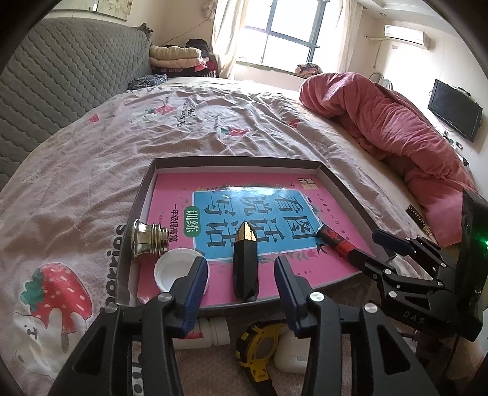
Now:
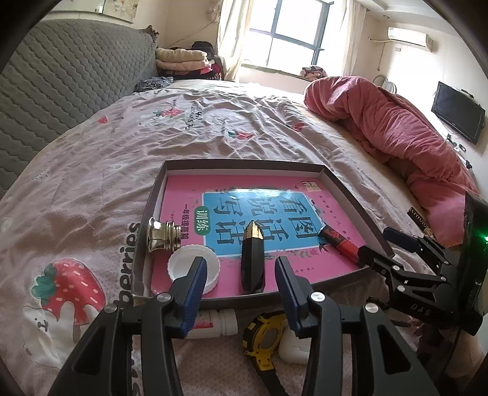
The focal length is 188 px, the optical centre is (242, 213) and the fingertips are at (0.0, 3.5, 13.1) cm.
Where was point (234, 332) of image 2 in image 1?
[226, 342]
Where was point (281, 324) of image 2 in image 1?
[277, 333]
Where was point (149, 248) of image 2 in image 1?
[134, 253]
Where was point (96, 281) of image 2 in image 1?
[83, 287]
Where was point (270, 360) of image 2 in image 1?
[265, 370]
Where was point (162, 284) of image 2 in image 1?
[148, 291]
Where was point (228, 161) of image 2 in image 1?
[220, 158]
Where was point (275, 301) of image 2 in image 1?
[270, 308]
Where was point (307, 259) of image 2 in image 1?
[305, 262]
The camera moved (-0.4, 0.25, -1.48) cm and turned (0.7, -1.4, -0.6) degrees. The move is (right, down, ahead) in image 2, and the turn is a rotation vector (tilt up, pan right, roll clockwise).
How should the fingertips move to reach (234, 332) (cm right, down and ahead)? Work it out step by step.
In image 1: (226, 342)
Lens distortion: too large to triangulate
Estimated depth ≈ 13.7 cm
Right of the camera ≈ -0.7 cm
Down from the camera ≈ 10.2 cm
Offset = (right, down, depth) - fingertips = (-0.7, 10.2, 13.7) - (0.0, 3.5, 13.1) = (-0.7, 6.7, 0.6) cm
If I closed now, would that point be between the fingertips? no
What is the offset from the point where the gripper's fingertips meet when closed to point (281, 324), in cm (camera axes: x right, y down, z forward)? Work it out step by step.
In image 1: (277, 333)
Lens distortion: too large to triangulate
Estimated depth ≈ 15.1 cm
Right of the camera ≈ 3.6 cm
Down from the camera ≈ 10.4 cm
Offset = (right, down, depth) - fingertips = (3.6, 10.4, 15.1) - (0.0, 3.5, 13.1) = (3.6, 6.9, 2.0) cm
If I closed now, would that point be between the fingertips? no
